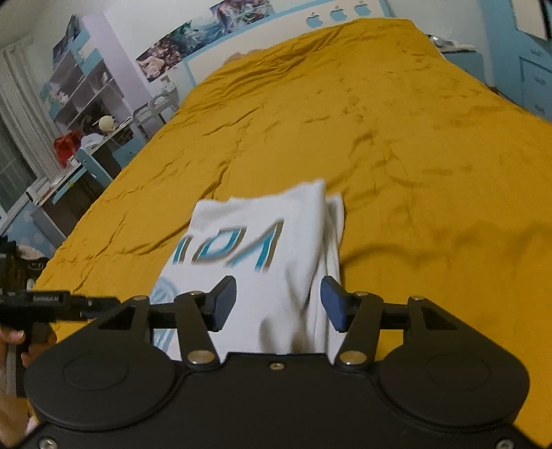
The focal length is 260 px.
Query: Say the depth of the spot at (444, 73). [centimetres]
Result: It's 58.9 cm away.
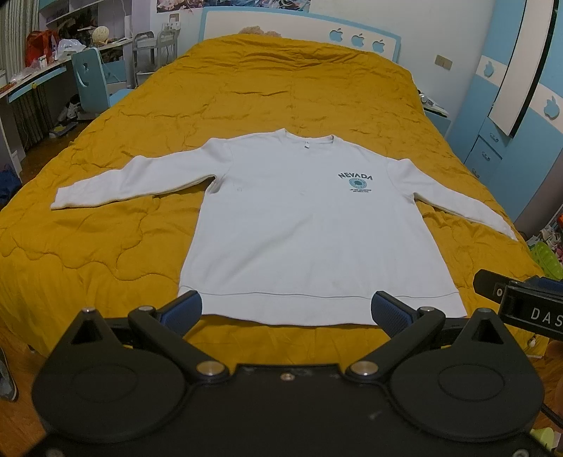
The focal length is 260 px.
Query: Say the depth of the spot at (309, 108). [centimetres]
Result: It's 95.1 cm away.
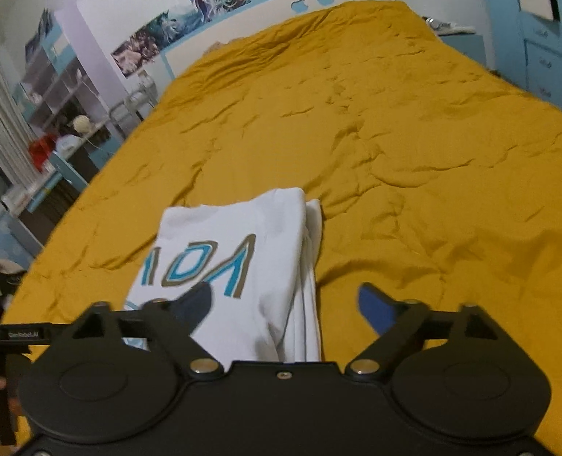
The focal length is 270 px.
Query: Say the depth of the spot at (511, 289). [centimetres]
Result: It's 14.2 cm away.
